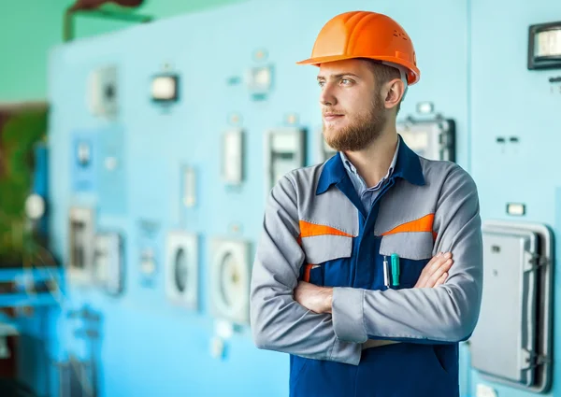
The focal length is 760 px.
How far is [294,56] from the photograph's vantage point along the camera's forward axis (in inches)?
146

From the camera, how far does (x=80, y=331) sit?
562 cm

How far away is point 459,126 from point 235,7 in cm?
165

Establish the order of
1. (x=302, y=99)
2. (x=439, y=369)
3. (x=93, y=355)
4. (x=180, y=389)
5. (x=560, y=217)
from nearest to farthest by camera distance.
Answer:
(x=439, y=369) < (x=560, y=217) < (x=302, y=99) < (x=180, y=389) < (x=93, y=355)

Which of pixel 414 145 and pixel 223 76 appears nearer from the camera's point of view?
pixel 414 145

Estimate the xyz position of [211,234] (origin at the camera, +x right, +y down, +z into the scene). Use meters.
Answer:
(-0.39, 0.21, 4.30)

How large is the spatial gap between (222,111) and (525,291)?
2.09 metres

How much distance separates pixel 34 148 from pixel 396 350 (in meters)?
5.21

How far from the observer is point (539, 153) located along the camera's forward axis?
2.67 meters

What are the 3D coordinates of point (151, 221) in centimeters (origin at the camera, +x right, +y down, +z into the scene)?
(-81, 15, 483)

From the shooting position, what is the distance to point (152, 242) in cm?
484

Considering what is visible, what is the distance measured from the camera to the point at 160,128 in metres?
4.76

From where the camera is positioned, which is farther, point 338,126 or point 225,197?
point 225,197

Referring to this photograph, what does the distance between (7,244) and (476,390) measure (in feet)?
15.7

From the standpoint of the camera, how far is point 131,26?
198 inches

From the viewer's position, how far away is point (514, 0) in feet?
8.89

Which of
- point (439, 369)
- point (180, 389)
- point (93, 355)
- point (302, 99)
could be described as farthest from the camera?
point (93, 355)

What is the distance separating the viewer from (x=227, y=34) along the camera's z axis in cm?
412

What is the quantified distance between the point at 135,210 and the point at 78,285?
1.13m

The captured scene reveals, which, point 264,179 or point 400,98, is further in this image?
point 264,179

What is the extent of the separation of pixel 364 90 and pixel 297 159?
1.59 metres

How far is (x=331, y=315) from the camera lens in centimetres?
199

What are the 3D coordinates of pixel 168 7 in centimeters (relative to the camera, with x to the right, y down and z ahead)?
(-79, -136, 540)
